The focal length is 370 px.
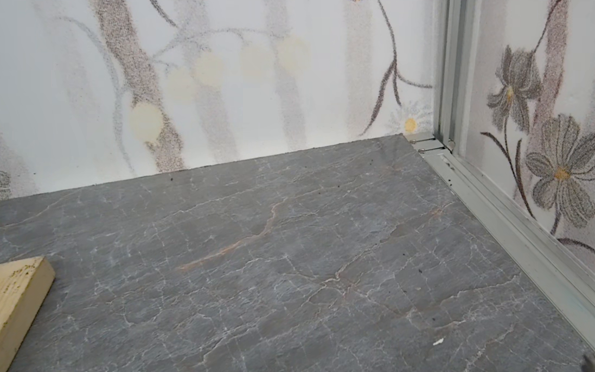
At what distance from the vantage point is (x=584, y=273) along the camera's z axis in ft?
0.99

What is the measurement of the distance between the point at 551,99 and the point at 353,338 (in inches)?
11.30

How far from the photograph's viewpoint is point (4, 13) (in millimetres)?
440

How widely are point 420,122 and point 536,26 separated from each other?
0.22m

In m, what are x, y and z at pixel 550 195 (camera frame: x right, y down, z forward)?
(0.266, 0.009, 0.342)

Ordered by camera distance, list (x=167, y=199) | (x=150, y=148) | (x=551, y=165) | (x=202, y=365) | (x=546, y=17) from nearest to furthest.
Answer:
(x=202, y=365)
(x=546, y=17)
(x=551, y=165)
(x=167, y=199)
(x=150, y=148)

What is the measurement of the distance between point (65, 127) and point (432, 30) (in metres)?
0.46

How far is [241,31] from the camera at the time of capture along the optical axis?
464 millimetres

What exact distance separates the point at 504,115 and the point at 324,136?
0.791 ft

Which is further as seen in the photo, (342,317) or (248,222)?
(248,222)

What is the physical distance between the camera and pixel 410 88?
0.51 metres

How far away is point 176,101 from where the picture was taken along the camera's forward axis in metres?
0.49

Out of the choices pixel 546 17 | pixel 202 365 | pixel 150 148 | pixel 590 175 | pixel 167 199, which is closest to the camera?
pixel 202 365

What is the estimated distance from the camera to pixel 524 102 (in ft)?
1.19

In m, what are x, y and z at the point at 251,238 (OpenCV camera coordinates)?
(-0.039, 0.045, 0.357)

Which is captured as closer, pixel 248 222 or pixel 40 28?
pixel 248 222

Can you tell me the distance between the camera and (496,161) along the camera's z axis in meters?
0.43

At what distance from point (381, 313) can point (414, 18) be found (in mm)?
378

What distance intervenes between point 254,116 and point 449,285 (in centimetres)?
33.2

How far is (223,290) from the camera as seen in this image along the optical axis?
1.006ft

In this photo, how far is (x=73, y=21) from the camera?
448mm

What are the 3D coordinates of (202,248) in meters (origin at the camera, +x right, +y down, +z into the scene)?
(-0.080, 0.052, 0.356)

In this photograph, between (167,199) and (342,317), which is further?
(167,199)
